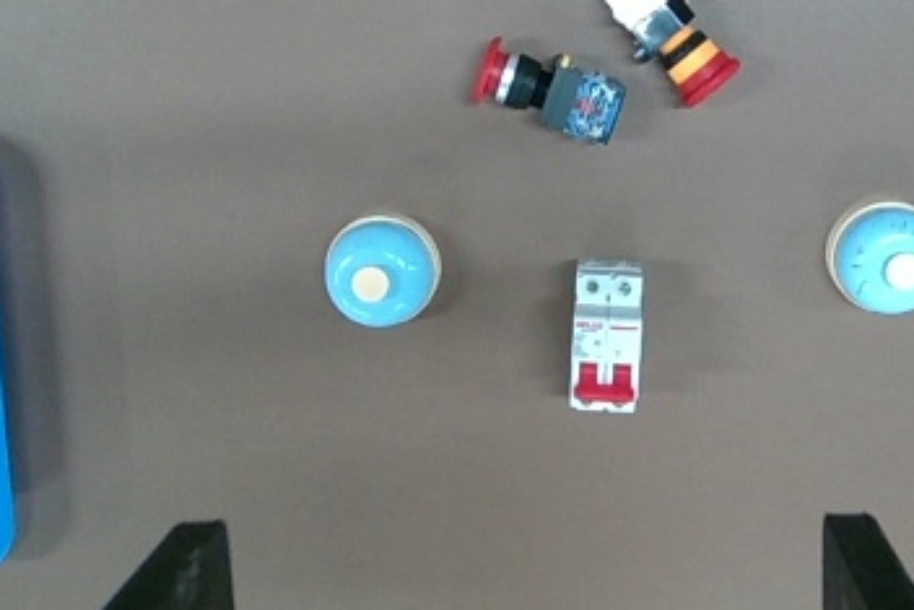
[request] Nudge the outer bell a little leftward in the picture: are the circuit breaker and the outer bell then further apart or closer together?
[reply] closer together
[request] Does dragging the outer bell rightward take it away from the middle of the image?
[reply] yes
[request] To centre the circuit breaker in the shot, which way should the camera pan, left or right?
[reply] right
